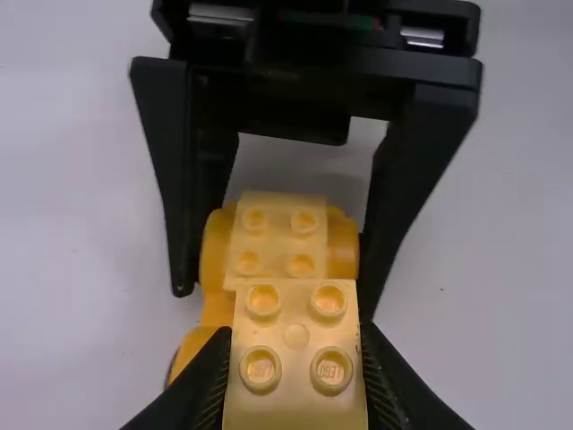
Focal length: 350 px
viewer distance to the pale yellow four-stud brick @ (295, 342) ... 8.7 centimeters
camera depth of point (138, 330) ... 13.6 centimeters
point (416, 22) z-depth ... 10.2 centimeters
